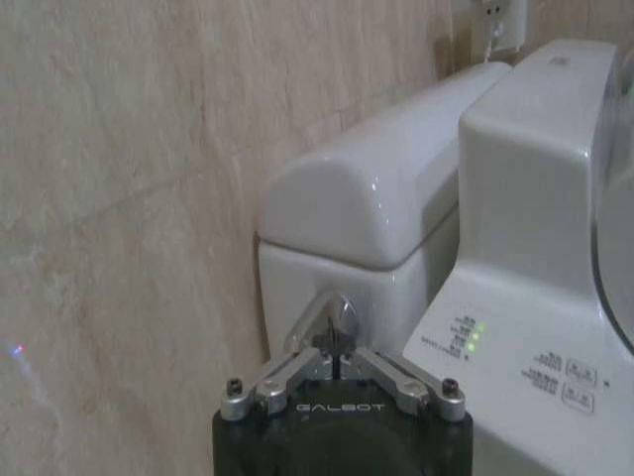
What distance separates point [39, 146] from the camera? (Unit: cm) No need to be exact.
19cm

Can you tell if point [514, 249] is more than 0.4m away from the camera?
no

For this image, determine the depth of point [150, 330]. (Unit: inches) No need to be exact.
10in

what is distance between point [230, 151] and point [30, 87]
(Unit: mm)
141mm

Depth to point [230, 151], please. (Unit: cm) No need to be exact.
30cm

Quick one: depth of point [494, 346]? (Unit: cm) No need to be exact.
18cm

